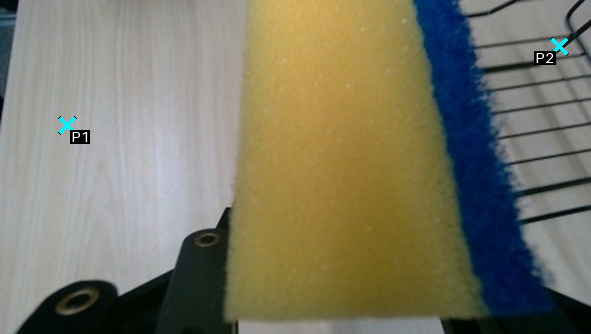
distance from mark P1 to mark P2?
Approximately 366 mm.

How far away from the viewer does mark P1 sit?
Approximately 220 mm.

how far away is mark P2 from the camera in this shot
Approximately 222 mm.

